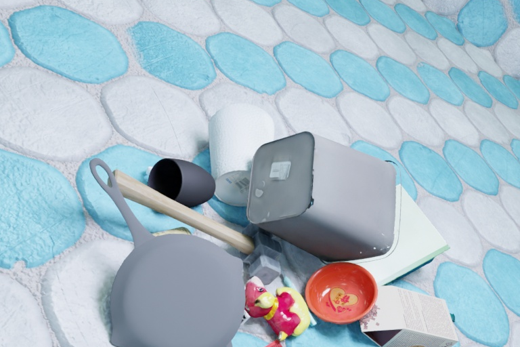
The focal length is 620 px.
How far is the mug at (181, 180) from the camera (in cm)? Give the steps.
Edges: (152, 167), (213, 196)
Real size: about 11.9 cm
Size in pixels = sqrt((213 - 152)^2 + (196 - 167)^2) = 68 px
Depth = focal length * real size / size in pixels = 620 * 11.9 / 68 = 108.5 cm
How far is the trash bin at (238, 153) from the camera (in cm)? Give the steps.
Edges: (241, 103), (241, 207)
Real size: about 19.9 cm
Size in pixels = 207 - 103 = 104 px
Depth = focal length * real size / size in pixels = 620 * 19.9 / 104 = 118.6 cm
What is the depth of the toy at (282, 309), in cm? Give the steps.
Edges: (247, 281), (304, 330)
Real size: about 12.5 cm
Size in pixels = sqrt((304 - 247)^2 + (330 - 281)^2) = 75 px
Depth = focal length * real size / size in pixels = 620 * 12.5 / 75 = 103.3 cm
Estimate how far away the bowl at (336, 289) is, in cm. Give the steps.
Edges: (304, 293), (378, 293)
Real size: about 13.2 cm
Size in pixels = 378 - 304 = 74 px
Depth = focal length * real size / size in pixels = 620 * 13.2 / 74 = 110.6 cm
